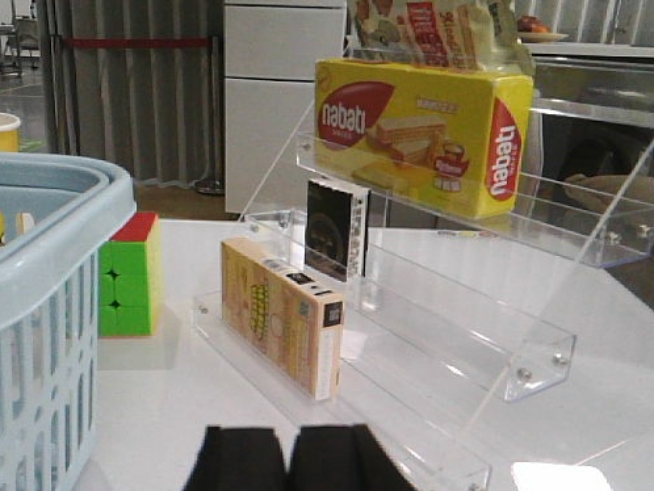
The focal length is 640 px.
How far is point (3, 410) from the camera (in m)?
0.263
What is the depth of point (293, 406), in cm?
48.2
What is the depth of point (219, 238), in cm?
85.3
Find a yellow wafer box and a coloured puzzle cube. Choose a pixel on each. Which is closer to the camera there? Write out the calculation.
Yellow wafer box: pixel (432, 137), depth ~ 45.1 cm
Coloured puzzle cube: pixel (131, 255), depth ~ 54.6 cm
Comparison: 45.1 < 54.6
Closer: yellow wafer box
